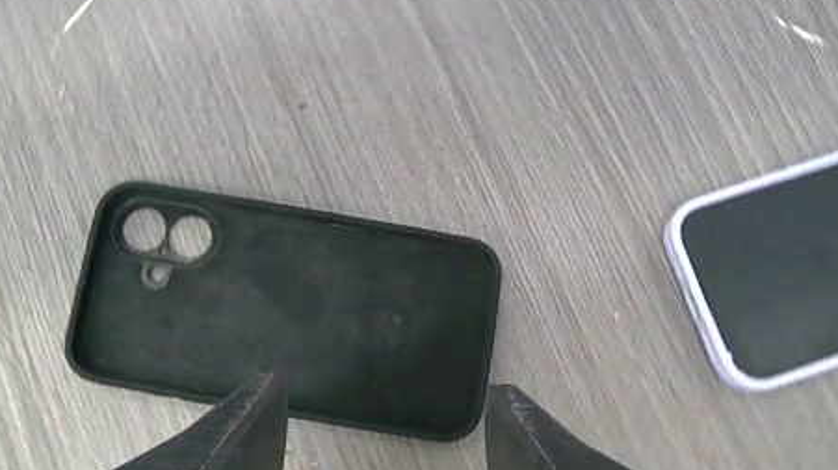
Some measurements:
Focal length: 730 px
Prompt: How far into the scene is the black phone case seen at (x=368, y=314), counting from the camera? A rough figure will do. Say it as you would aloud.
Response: twenty-seven centimetres

